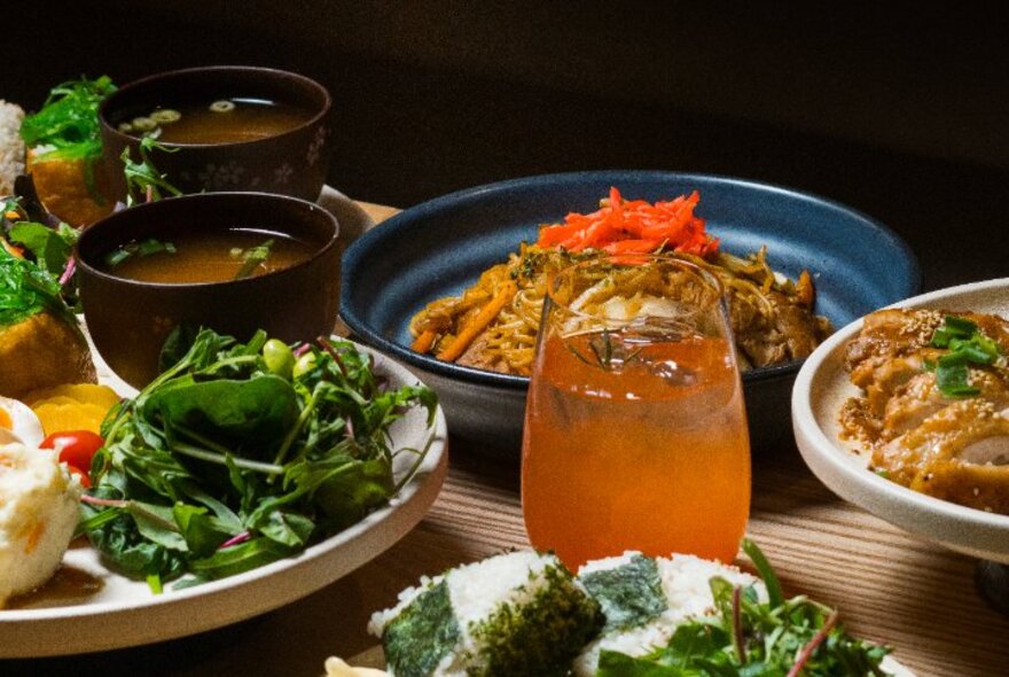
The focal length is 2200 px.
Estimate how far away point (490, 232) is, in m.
1.041
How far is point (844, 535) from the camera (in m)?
0.845
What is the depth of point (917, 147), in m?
1.378
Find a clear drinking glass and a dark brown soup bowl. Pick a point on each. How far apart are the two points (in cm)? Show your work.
Clear drinking glass: pixel (634, 415), depth ≈ 76.2 cm
Dark brown soup bowl: pixel (205, 303), depth ≈ 82.7 cm
Offset in the image plane ≈ 16.2 cm
Depth offset = 82.7 - 76.2 = 6.5 cm
Total distance = √(offset in the image plane² + depth offset²) = √(16.2² + 6.5²) = 17.5 cm
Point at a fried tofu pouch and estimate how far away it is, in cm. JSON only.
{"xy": [70, 188], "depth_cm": 108.7}
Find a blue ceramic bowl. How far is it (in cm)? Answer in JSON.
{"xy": [529, 203], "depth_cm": 104.5}
